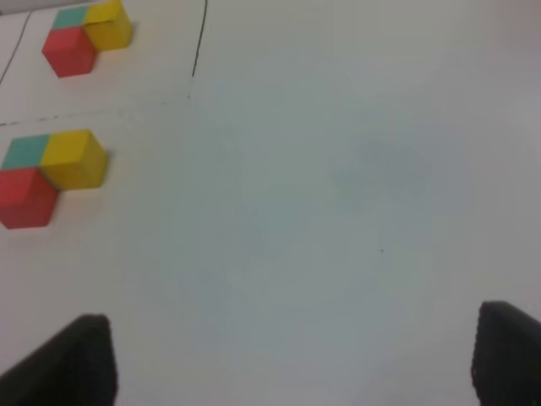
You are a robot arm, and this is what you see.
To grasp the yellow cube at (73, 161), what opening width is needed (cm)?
Best guess: 5.5 centimetres.
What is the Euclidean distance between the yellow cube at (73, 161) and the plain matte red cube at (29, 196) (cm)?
~4.4 centimetres
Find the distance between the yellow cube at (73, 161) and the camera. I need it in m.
Depth: 0.419 metres.
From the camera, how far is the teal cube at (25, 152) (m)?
About 0.438 metres.
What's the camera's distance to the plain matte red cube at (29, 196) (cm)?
41.2 centimetres from the camera.
